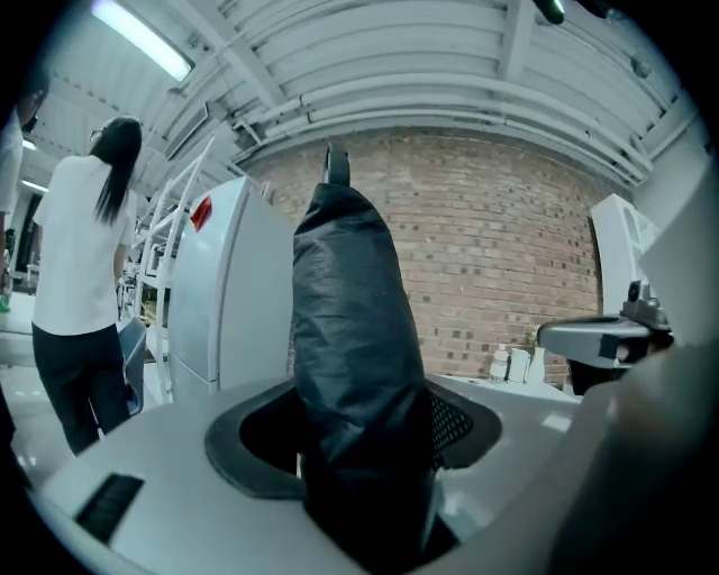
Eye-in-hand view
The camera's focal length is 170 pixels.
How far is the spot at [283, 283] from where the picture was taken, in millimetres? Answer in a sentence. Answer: From the viewpoint of this photo, the spot at [283, 283] is 944 millimetres away.
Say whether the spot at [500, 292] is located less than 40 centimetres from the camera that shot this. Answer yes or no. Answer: no
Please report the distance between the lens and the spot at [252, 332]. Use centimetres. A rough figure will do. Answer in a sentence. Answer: From the viewpoint of this photo, the spot at [252, 332] is 74 centimetres away.
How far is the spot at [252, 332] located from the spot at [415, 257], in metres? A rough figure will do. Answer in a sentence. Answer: The spot at [252, 332] and the spot at [415, 257] sit about 0.97 metres from each other.
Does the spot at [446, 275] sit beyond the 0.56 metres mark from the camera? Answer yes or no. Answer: yes
